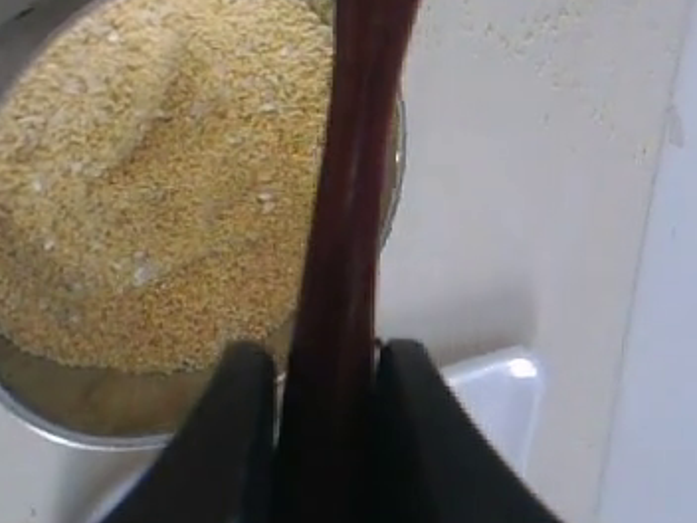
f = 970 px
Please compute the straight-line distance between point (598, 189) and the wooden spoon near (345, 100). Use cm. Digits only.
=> 42.2
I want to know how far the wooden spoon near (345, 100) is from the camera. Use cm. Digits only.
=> 10.7
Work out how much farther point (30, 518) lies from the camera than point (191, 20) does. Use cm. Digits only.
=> 8.9
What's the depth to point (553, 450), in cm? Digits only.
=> 57.9
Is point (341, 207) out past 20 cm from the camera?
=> no
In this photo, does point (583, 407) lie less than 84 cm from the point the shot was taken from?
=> yes
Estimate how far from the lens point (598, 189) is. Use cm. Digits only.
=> 50.8
